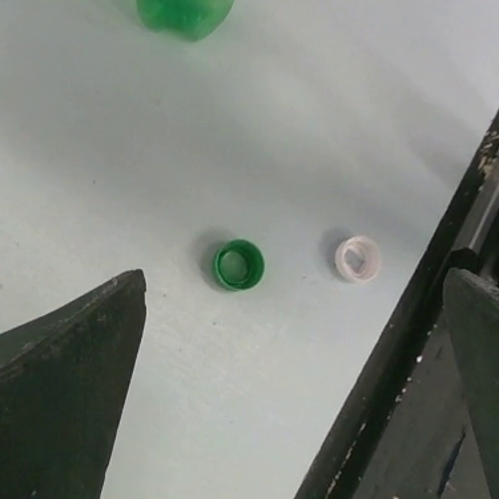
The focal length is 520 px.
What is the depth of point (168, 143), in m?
0.311
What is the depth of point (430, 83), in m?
0.427
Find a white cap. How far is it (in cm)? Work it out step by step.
Location: (358, 256)
Edge pixels: (358, 236), (358, 281)
Apparent span = 281 - 236 = 45 px
True span ≈ 3.1 cm
Distance from the camera = focal length · true span / apparent span = 520 · 3.1 / 45 = 35.8 cm
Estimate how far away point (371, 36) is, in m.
0.406
